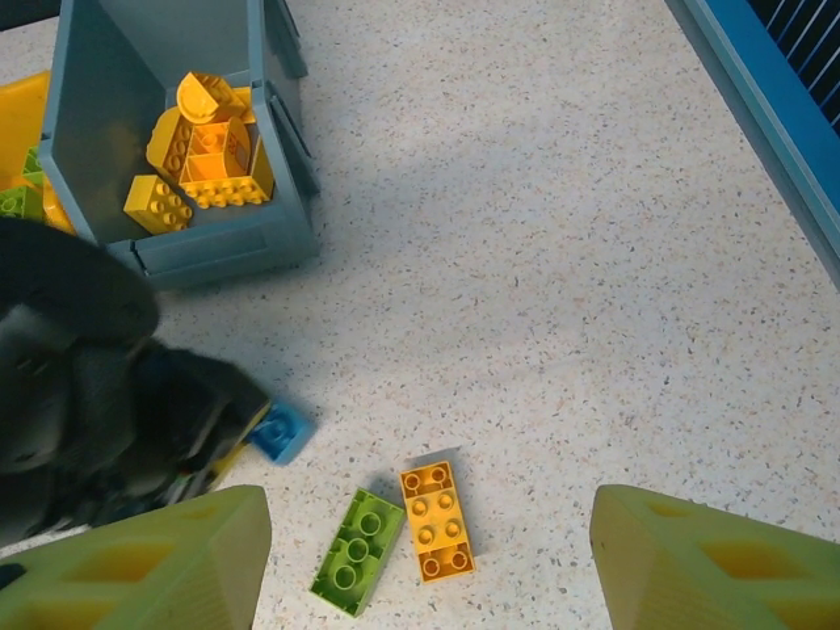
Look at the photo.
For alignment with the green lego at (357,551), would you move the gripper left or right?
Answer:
left
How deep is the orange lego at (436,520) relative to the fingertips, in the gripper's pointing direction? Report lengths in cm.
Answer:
approximately 14.9 centimeters
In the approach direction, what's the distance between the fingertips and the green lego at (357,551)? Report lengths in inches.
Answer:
approximately 5.6 inches
